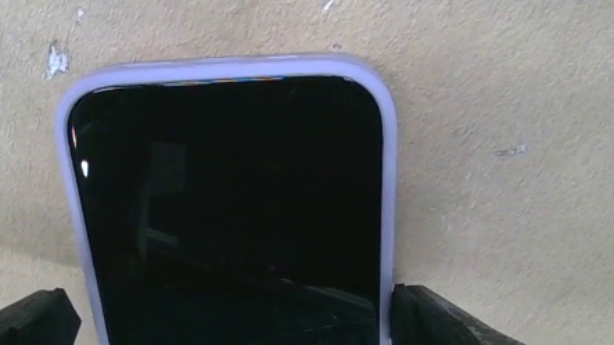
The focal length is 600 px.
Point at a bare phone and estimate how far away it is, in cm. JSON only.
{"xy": [226, 153], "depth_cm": 13.6}
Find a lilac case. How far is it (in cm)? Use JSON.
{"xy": [349, 68], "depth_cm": 13.0}
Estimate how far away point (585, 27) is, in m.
0.125
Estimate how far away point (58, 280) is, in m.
0.164
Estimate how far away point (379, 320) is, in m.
0.153
